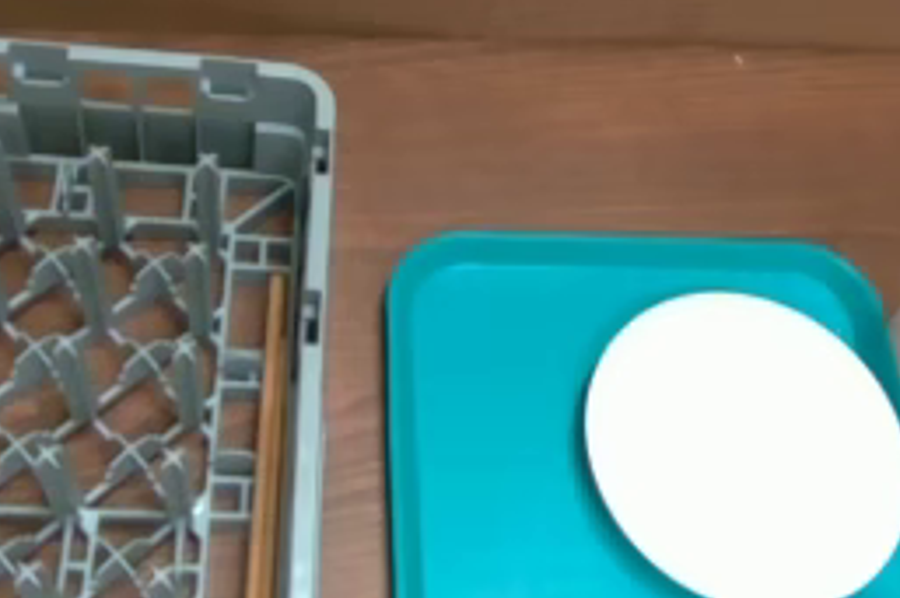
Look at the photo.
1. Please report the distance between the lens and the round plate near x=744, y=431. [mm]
640 mm.
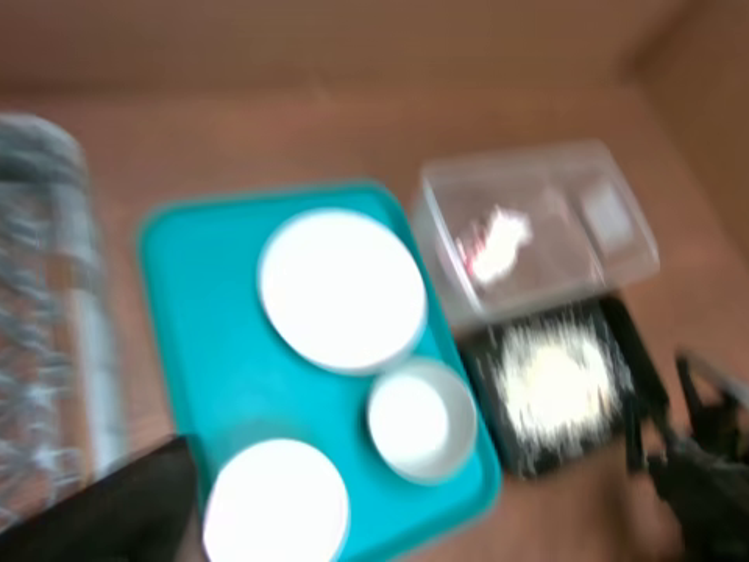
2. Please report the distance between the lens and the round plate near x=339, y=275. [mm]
586 mm.
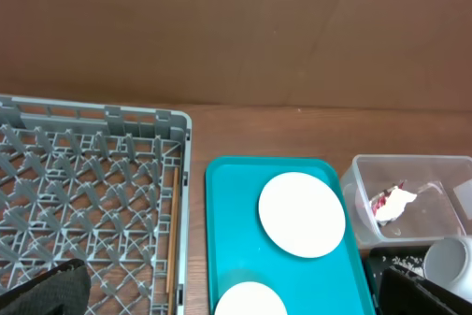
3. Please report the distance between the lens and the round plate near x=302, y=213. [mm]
637 mm.
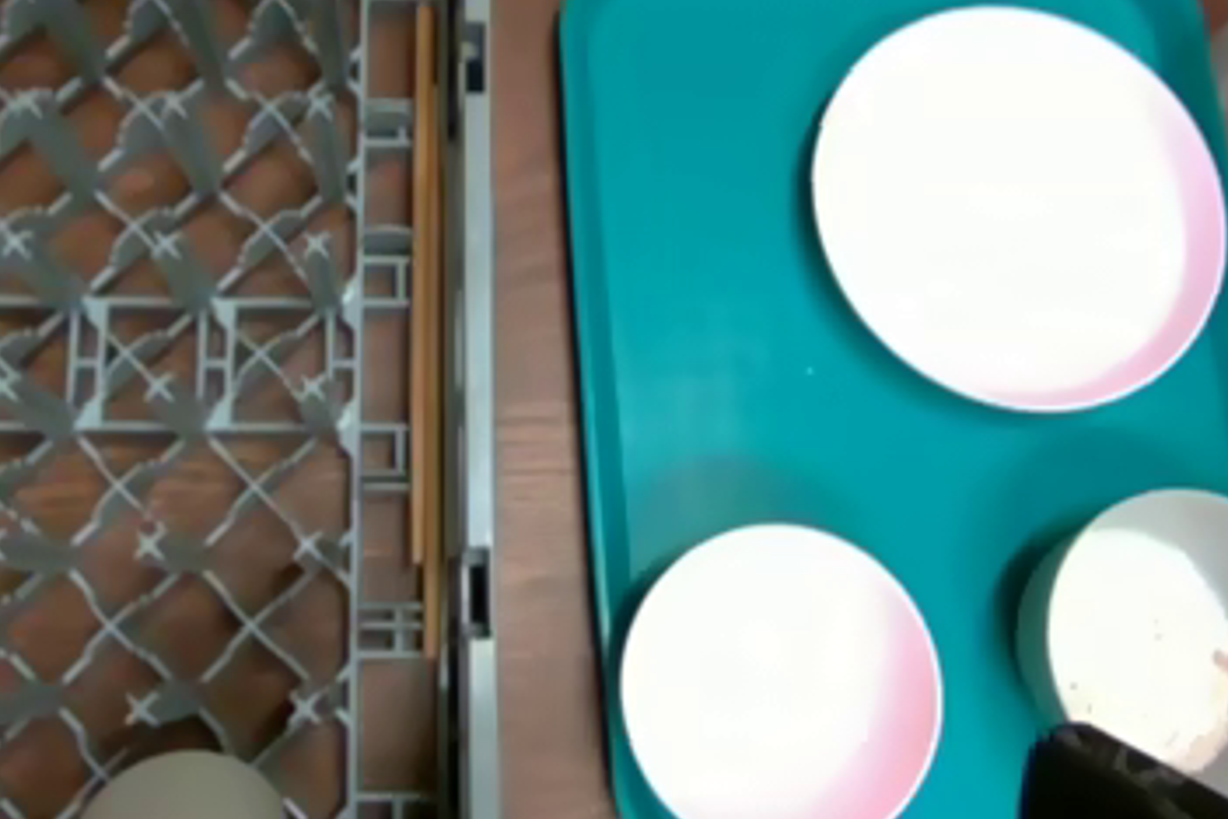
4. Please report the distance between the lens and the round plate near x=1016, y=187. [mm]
507 mm.
